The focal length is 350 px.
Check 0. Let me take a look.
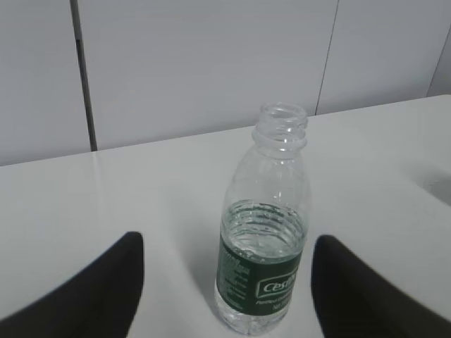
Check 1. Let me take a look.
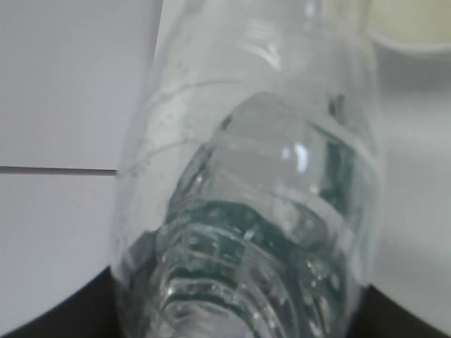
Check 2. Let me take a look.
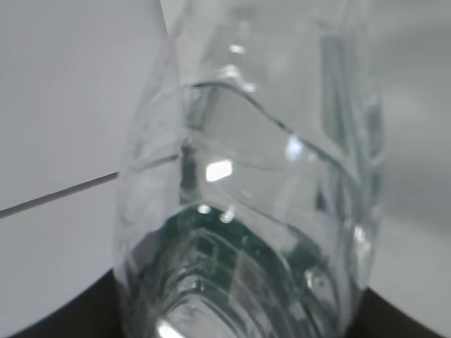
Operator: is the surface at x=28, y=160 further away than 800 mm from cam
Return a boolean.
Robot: False
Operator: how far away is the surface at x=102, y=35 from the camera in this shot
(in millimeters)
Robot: Its depth is about 388 mm.
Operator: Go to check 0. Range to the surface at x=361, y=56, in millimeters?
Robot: Maybe 650 mm.
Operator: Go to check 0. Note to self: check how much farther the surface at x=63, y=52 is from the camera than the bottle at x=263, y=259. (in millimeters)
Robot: By about 187 mm.
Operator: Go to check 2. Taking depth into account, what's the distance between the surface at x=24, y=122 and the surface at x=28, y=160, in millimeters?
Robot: That's roughly 38 mm.
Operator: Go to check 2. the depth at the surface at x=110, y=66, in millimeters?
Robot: 394 mm or so.
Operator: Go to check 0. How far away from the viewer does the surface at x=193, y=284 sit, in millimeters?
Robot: The depth is 296 mm.
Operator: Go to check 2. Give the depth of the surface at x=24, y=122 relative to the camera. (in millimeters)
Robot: Depth: 348 mm.
